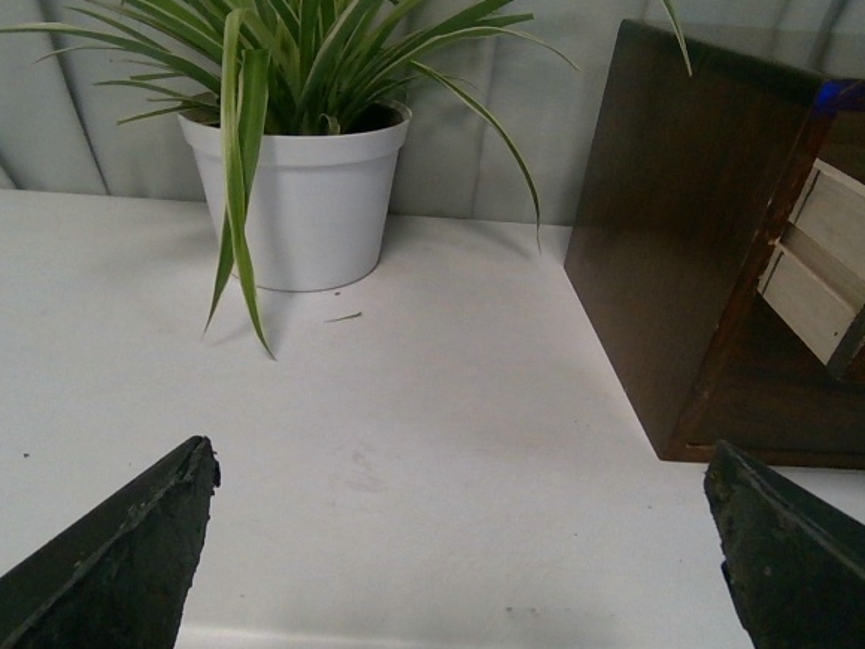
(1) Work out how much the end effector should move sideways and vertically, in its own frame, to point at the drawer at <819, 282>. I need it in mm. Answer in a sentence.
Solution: To line the gripper up with the drawer at <819, 282> in its own frame, it should move 167 millimeters to the right and 33 millimeters down.
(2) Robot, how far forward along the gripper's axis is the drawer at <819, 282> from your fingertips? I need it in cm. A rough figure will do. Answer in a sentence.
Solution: Ignoring sideways offset, the drawer at <819, 282> is ahead of the fingertips along the gripper's axis by 15 centimeters.
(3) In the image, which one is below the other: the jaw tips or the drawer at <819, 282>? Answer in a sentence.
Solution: The jaw tips appear below the drawer at <819, 282> in the image.
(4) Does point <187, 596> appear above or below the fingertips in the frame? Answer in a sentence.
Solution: Point <187, 596> appears below the fingertips in the frame.
